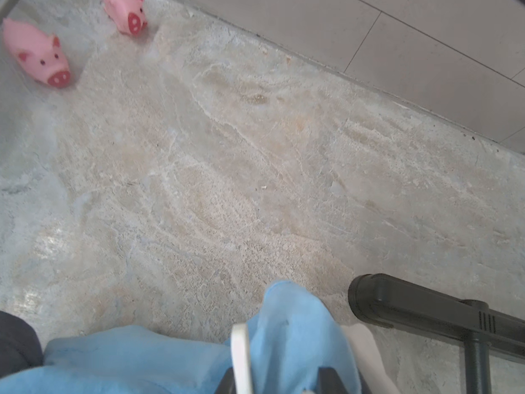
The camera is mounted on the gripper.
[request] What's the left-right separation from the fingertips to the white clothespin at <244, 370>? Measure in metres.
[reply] 0.011 m to the left
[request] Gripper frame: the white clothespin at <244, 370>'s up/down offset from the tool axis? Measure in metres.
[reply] 0.015 m up
